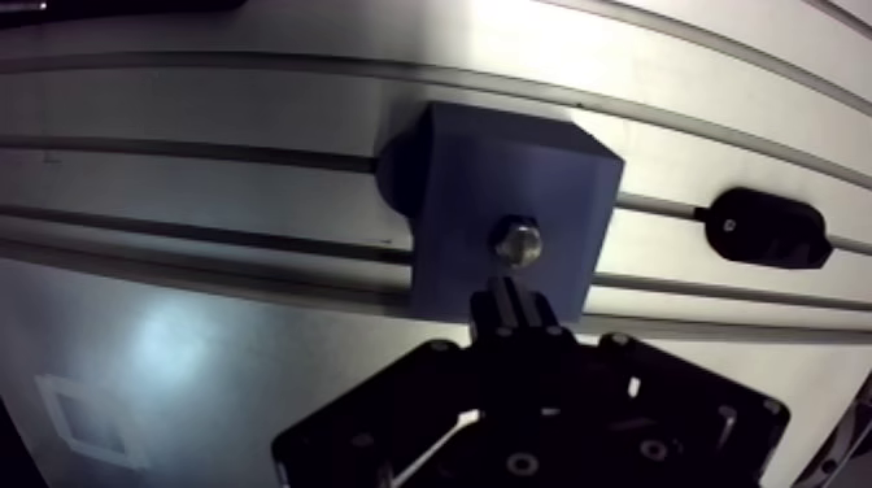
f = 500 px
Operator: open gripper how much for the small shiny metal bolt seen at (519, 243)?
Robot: ~0.7 in
